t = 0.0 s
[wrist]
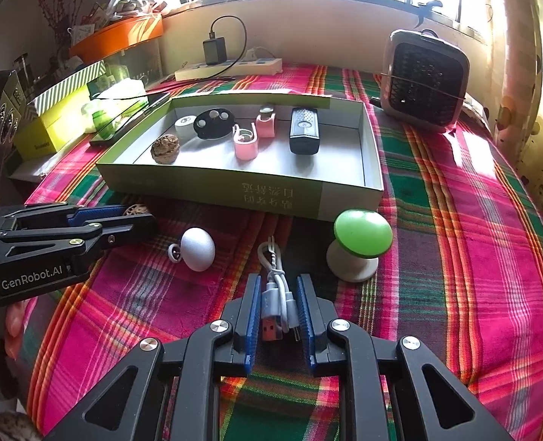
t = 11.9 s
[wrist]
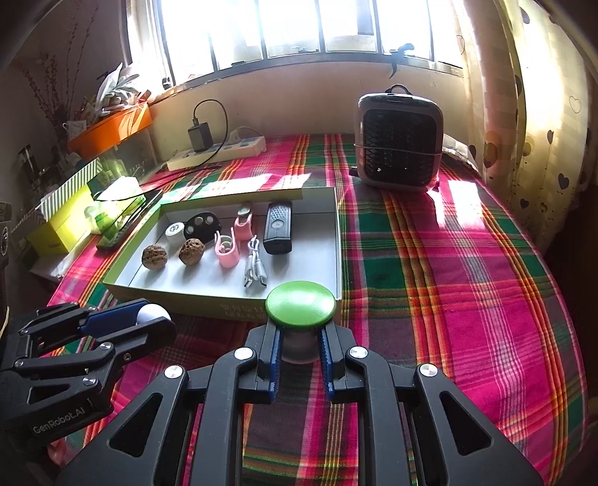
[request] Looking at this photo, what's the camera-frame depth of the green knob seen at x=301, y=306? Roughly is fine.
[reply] 10 centimetres
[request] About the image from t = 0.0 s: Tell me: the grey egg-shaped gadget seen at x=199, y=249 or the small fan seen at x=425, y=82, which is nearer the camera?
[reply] the grey egg-shaped gadget
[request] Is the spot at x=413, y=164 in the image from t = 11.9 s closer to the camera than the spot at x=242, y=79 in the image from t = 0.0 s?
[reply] yes
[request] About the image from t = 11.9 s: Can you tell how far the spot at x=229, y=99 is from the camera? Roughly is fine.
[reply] 49 centimetres
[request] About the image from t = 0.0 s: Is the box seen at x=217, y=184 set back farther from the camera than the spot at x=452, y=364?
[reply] yes
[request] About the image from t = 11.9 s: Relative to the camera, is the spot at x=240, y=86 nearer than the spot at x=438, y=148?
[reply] no
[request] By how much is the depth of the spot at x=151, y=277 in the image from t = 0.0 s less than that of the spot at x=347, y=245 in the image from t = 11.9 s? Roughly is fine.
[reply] 9 centimetres
